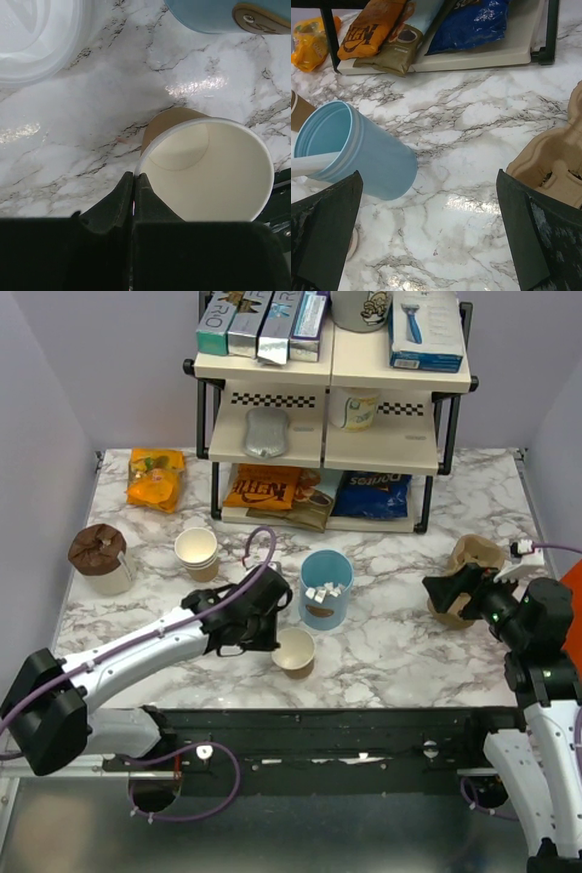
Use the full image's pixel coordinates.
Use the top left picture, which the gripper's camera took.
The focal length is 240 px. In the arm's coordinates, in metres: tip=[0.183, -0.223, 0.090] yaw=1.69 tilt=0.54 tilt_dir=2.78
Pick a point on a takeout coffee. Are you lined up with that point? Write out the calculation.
Takeout coffee: pixel (211, 170)
Going straight down, the gripper lands at: (116, 136)
Offset right in the picture ≈ 0.074 m
Offset up in the picture ≈ -0.021 m
Picture right, in the arm's axes = (cos(yaw), sin(yaw)) = (cos(1.69), sin(1.69)) = (-0.119, 0.993)
Picture up, in the arm's axes = (-sin(yaw), cos(yaw)) = (-0.993, -0.119)
Move = offset right * picture right + offset up * picture up = 0.074 * (-0.119, 0.993) + (-0.021) * (-0.993, -0.119) = (0.012, 0.076) m
New position = tip + move = (0.183, -0.223) + (0.012, 0.076) = (0.195, -0.147) m
Distance to move = sqrt(0.012^2 + 0.076^2) = 0.077 m
Lined up (within 0.02 m)? 0.077 >= 0.02, so no
